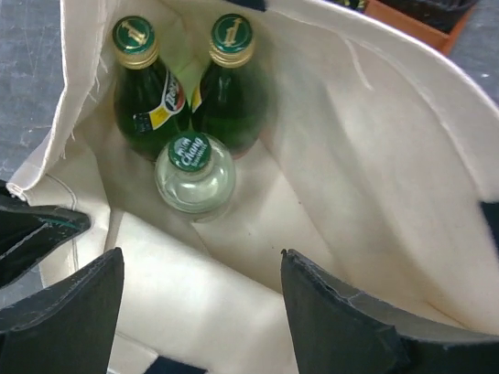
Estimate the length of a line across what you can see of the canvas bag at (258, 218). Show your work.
True span ≈ 23.9 cm
Edges: (92, 218), (483, 218)
Span in the image = 483 - 92 = 391 px
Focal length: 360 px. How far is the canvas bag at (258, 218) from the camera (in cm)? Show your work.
Depth = focal length × true span / span in the image = 360 × 23.9 / 391 = 22.0 cm
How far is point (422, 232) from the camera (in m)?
0.207
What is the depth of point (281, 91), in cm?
28.7
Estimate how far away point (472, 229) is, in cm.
16.8
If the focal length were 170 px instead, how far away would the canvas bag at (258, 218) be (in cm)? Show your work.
Depth = focal length × true span / span in the image = 170 × 23.9 / 391 = 10.4 cm
